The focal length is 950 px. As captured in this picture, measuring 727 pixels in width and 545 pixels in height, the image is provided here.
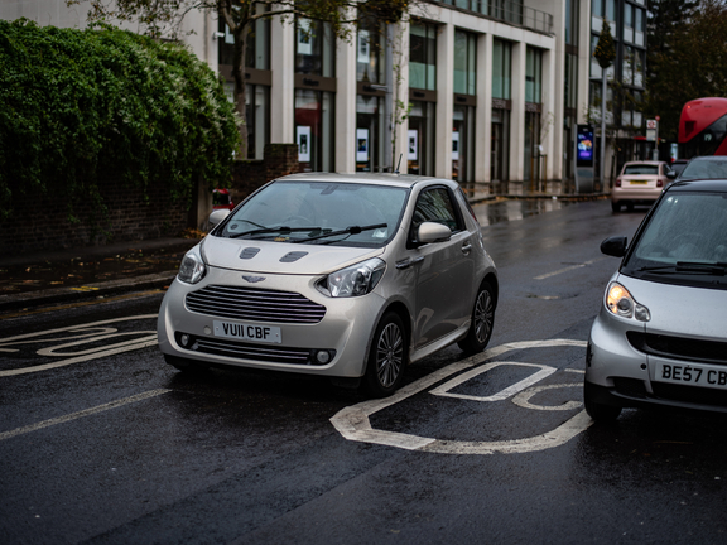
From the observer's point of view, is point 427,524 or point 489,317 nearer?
point 427,524

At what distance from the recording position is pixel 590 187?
4363 centimetres

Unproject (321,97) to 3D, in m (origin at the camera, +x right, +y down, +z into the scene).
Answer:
(-1.60, -6.60, 35.74)

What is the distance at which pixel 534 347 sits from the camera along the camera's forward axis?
8988 millimetres

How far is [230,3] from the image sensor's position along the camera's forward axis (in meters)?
20.6

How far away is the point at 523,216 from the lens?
28830mm

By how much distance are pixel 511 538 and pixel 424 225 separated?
3441 mm

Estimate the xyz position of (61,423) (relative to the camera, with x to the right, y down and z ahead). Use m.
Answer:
(-1.95, 0.97, 6.11)

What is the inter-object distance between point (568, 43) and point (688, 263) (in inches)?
2156

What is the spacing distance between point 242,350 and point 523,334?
3868mm

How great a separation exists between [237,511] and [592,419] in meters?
2.83

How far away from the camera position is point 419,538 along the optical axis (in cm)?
432

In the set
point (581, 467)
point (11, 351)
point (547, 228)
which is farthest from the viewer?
point (547, 228)

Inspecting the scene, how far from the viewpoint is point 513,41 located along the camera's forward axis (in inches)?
1962

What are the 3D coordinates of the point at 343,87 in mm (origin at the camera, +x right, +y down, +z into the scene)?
(-748, -7068, 36215)

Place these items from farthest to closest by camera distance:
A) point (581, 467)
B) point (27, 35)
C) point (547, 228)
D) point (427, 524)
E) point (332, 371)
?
point (547, 228), point (27, 35), point (332, 371), point (581, 467), point (427, 524)

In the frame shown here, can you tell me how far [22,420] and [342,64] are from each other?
31.4 metres

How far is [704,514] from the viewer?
15.4 ft

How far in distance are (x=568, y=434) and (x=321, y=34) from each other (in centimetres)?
3083

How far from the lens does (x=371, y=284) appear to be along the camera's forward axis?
6.77 m

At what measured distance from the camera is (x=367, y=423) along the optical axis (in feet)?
20.5

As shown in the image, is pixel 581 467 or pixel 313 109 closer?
pixel 581 467

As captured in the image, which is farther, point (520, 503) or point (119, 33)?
point (119, 33)
